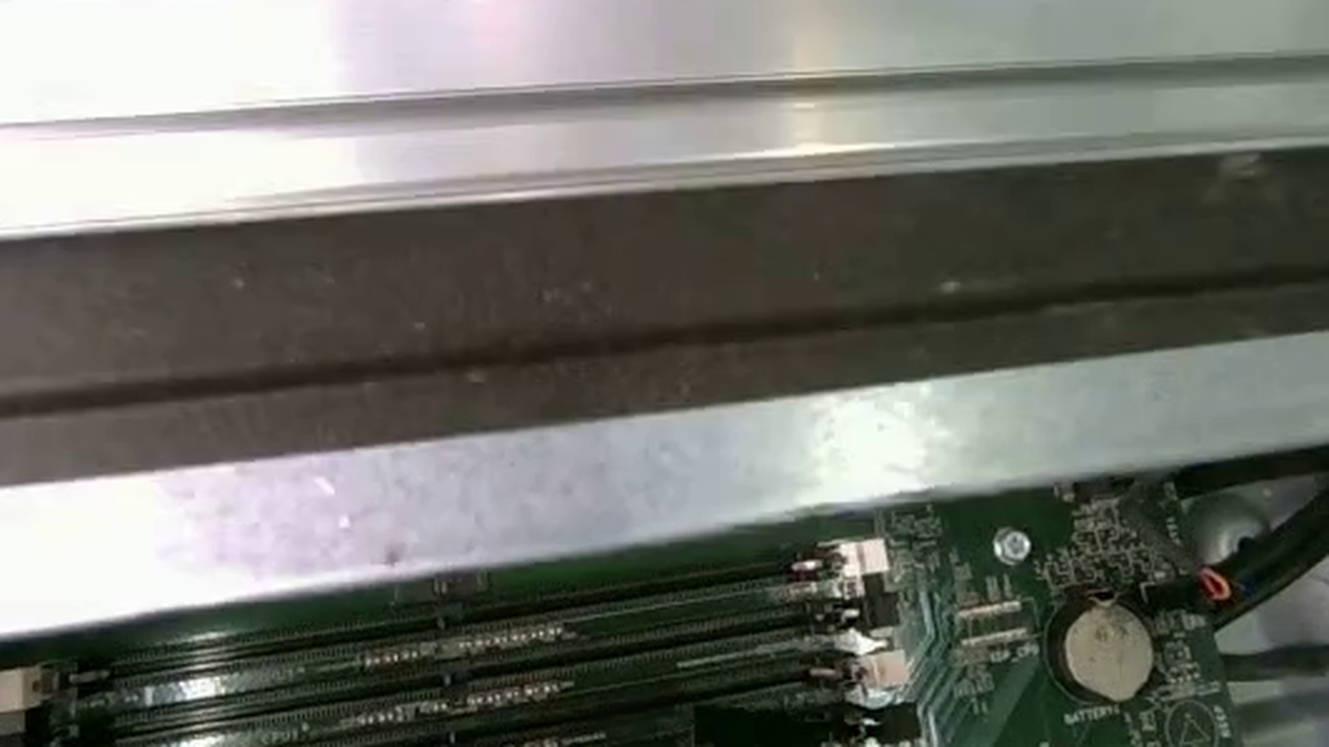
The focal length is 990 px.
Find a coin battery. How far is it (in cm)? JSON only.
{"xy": [1100, 653], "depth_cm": 20.3}
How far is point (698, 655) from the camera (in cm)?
19.2
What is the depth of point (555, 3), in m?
0.251
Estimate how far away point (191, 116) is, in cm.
22.7
